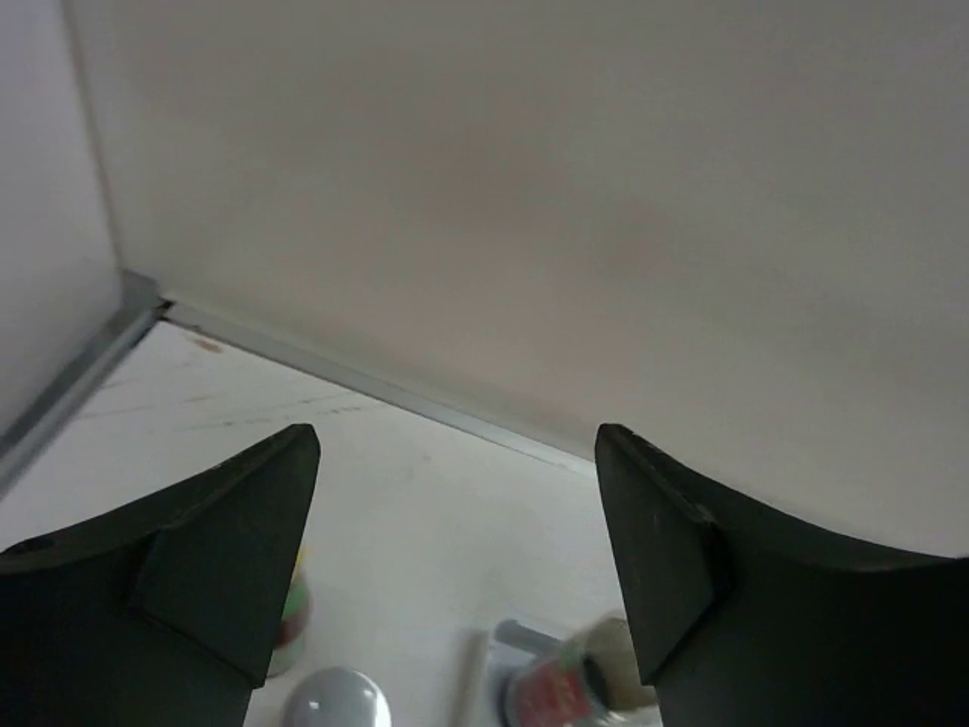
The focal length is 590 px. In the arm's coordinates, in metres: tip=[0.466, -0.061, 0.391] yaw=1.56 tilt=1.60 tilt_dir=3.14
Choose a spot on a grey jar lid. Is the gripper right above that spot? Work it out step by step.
Grey jar lid: pixel (336, 702)
Where the gripper would land: (338, 671)
Error right in the image ≈ 0.001 m
Error up in the image ≈ -0.014 m
Image right, in the arm's axes = (cos(yaw), sin(yaw)) = (cos(1.56), sin(1.56)) = (0.011, 1.000)
Image up, in the arm's axes = (-sin(yaw), cos(yaw)) = (-1.000, 0.011)
Move = error right * image right + error up * image up = 0.001 * (0.011, 1.000) + (-0.014) * (-1.000, 0.011) = (0.014, 0.001) m
Goal = tip + move = (0.466, -0.061) + (0.014, 0.001) = (0.480, -0.060) m
Length of the move = sqrt(0.014^2 + 0.001^2) = 0.014 m
Lined up (within 0.02 m)? 0.014 < 0.02, so yes
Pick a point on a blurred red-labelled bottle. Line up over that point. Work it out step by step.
Blurred red-labelled bottle: pixel (583, 683)
Where the gripper would land: (338, 671)
Error right in the image ≈ 0.138 m
Error up in the image ≈ 0.001 m
Image right, in the arm's axes = (cos(yaw), sin(yaw)) = (cos(1.56), sin(1.56)) = (0.011, 1.000)
Image up, in the arm's axes = (-sin(yaw), cos(yaw)) = (-1.000, 0.011)
Move = error right * image right + error up * image up = 0.138 * (0.011, 1.000) + 0.001 * (-1.000, 0.011) = (0.001, 0.138) m
Goal = tip + move = (0.466, -0.061) + (0.001, 0.138) = (0.467, 0.077) m
Length of the move = sqrt(0.001^2 + 0.138^2) = 0.138 m
Already lined up (within 0.02 m)? 0.138 >= 0.02, so no
